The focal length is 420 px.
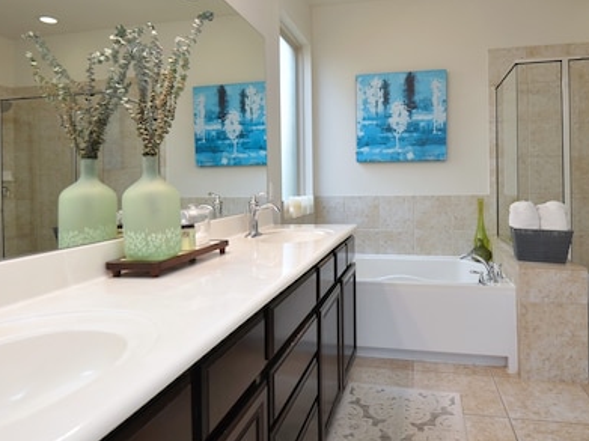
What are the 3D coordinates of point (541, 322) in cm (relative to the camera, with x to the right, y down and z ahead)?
(132, 54, 217)

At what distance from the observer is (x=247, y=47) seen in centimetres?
208

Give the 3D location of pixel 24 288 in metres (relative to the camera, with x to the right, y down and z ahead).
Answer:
(-0.60, 0.15, 0.98)

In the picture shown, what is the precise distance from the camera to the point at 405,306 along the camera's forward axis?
2.45 meters

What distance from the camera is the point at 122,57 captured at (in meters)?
1.24

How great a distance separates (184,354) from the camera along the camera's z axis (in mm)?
633

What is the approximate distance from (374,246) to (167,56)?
2.35 meters

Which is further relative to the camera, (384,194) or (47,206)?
(384,194)

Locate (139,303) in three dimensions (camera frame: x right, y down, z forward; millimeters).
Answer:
(-324, 172, 917)

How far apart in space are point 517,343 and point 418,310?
549mm

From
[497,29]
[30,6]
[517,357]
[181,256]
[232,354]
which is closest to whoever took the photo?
[232,354]

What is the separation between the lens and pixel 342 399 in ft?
6.80

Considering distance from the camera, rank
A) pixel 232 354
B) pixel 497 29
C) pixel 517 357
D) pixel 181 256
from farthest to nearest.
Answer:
pixel 497 29, pixel 517 357, pixel 181 256, pixel 232 354

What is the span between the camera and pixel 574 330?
2.13m

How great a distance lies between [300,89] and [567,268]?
229 cm

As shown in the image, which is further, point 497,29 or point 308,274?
point 497,29

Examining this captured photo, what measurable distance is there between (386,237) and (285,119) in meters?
1.23

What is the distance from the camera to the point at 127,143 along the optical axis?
127cm

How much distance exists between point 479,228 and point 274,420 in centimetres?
256

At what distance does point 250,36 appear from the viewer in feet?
6.96

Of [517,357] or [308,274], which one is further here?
[517,357]

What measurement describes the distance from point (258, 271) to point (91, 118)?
2.06 feet

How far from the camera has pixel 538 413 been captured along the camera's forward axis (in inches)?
74.3
